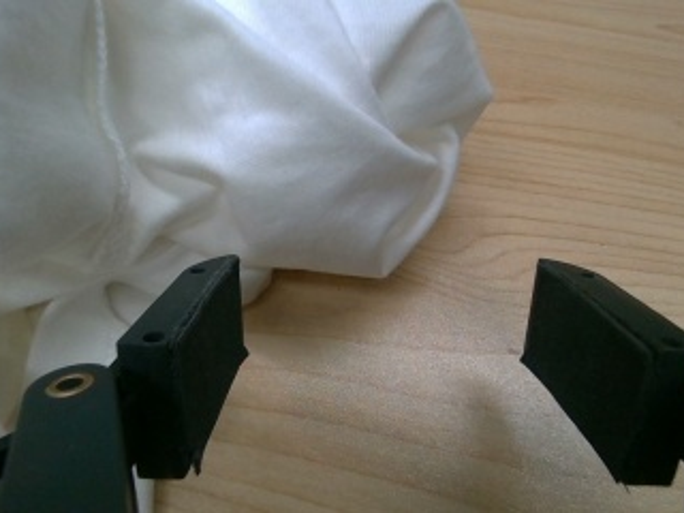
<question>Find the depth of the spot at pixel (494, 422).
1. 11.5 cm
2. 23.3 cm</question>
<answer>1.</answer>
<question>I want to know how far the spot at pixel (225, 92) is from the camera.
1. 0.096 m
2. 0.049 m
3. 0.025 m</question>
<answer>1.</answer>
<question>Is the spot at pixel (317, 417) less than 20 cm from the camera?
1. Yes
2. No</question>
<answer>1.</answer>
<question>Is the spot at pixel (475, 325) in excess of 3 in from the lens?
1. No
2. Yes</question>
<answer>2.</answer>
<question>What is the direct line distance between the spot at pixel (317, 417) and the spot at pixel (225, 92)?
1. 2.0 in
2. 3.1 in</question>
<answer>2.</answer>
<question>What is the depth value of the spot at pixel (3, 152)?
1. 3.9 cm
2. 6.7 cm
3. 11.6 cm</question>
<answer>2.</answer>
